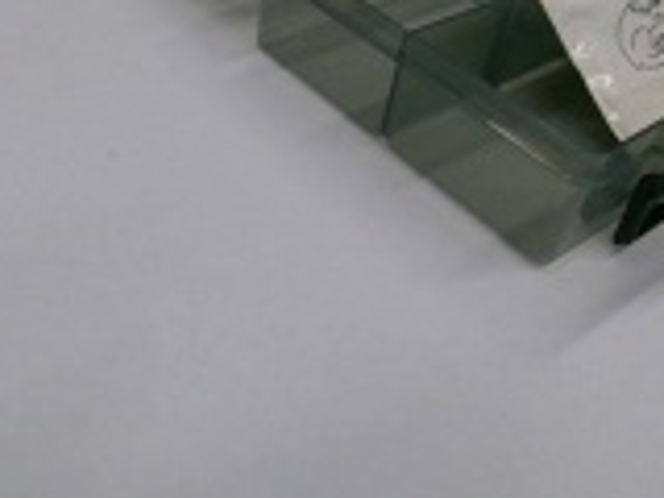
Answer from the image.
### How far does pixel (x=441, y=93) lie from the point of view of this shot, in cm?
24.6cm.

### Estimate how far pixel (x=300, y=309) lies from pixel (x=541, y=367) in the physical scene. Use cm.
6.0cm.

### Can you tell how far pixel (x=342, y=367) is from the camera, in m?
0.215m.

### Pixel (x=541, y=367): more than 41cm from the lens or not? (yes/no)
No.

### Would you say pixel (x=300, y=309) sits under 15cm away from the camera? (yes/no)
No.

